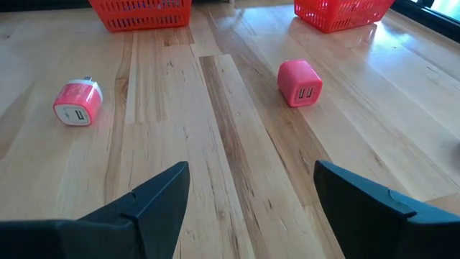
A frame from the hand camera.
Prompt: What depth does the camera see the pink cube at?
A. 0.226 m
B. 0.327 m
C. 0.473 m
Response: A.

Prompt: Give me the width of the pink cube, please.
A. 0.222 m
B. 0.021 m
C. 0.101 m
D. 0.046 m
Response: D.

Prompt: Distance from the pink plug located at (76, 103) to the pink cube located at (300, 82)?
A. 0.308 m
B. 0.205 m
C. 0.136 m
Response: B.

